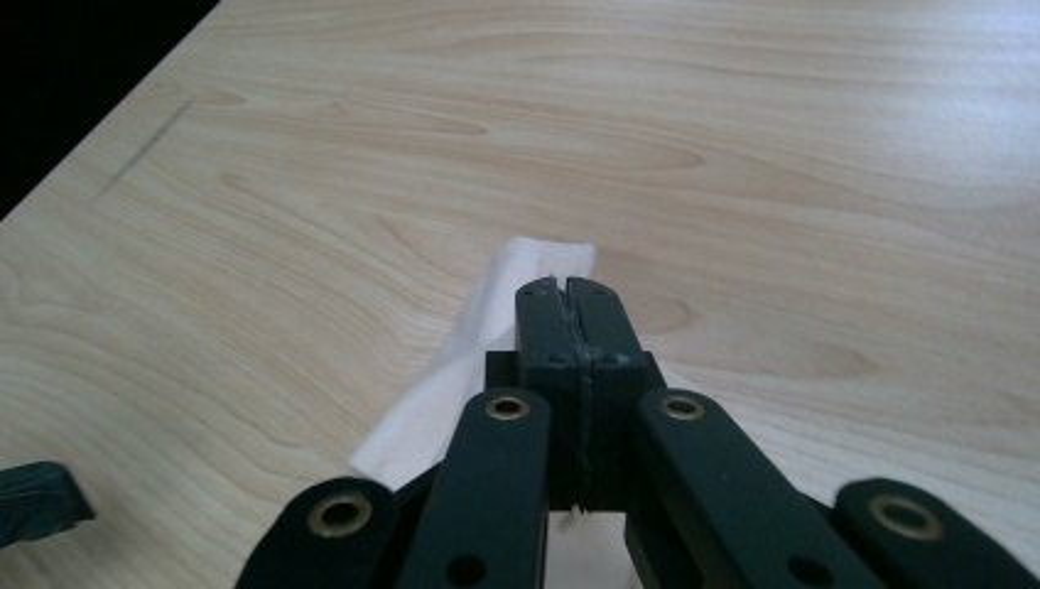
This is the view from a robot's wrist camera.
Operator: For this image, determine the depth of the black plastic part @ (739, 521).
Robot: About 0.066 m from the camera.
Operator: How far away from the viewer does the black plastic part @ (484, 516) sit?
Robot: Around 0.067 m.
